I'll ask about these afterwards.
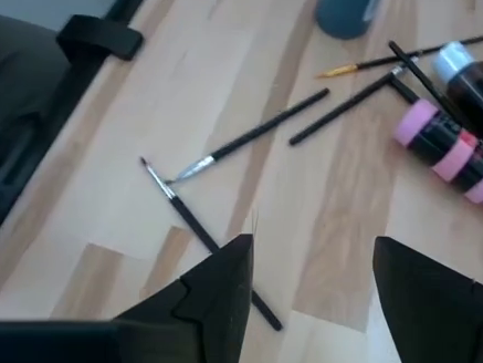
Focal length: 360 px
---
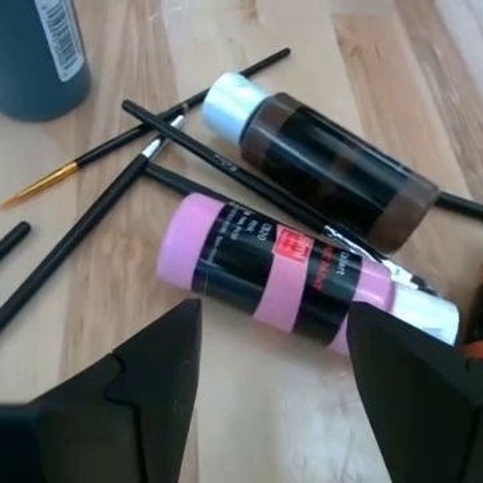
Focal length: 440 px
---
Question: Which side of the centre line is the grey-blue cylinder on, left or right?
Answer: left

